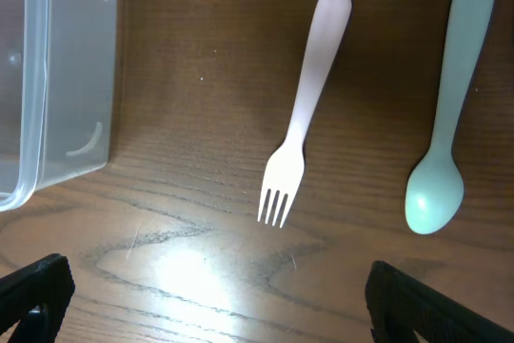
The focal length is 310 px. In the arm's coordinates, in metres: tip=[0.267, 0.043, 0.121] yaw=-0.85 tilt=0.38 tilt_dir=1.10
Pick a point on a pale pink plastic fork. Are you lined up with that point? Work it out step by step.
Pale pink plastic fork: at (284, 172)
Spot straight below the gripper: (241, 204)
Offset right in the image ≈ 0.029 m
Offset up in the image ≈ 0.024 m
Image right, in the arm's axes = (cos(yaw), sin(yaw)) = (cos(-0.85), sin(-0.85)) = (0.660, -0.751)
Image up, in the arm's axes = (-sin(yaw), cos(yaw)) = (0.751, 0.660)
Move = offset right * image right + offset up * image up = 0.029 * (0.660, -0.751) + 0.024 * (0.751, 0.660) = (0.037, -0.006) m
Target = tip + move = (0.267, 0.043) + (0.037, -0.006) = (0.304, 0.037) m
Length of the move = sqrt(0.037^2 + (-0.006)^2) = 0.037 m
Lined up (within 0.02 m)? 0.037 >= 0.02, so no
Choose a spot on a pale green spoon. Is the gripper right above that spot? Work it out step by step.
Pale green spoon: at (436, 186)
Spot straight below the gripper: (241, 204)
Offset right in the image ≈ 0.126 m
Offset up in the image ≈ 0.017 m
Image right, in the arm's axes = (cos(yaw), sin(yaw)) = (cos(-0.85), sin(-0.85)) = (0.660, -0.751)
Image up, in the arm's axes = (-sin(yaw), cos(yaw)) = (0.751, 0.660)
Move = offset right * image right + offset up * image up = 0.126 * (0.660, -0.751) + 0.017 * (0.751, 0.660) = (0.096, -0.083) m
Target = tip + move = (0.267, 0.043) + (0.096, -0.083) = (0.363, -0.040) m
Length of the move = sqrt(0.096^2 + (-0.083)^2) = 0.127 m
Lined up (within 0.02 m)? 0.127 >= 0.02, so no
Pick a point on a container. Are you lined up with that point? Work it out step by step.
Container: at (14, 56)
Spot straight below the gripper: (241, 204)
Offset right in the image ≈ -0.177 m
Offset up in the image ≈ 0.112 m
Image right, in the arm's axes = (cos(yaw), sin(yaw)) = (cos(-0.85), sin(-0.85)) = (0.660, -0.751)
Image up, in the arm's axes = (-sin(yaw), cos(yaw)) = (0.751, 0.660)
Move = offset right * image right + offset up * image up = -0.177 * (0.660, -0.751) + 0.112 * (0.751, 0.660) = (-0.033, 0.207) m
Target = tip + move = (0.267, 0.043) + (-0.033, 0.207) = (0.234, 0.250) m
Length of the move = sqrt((-0.033)^2 + 0.207^2) = 0.210 m
Lined up (within 0.02 m)? 0.210 >= 0.02, so no
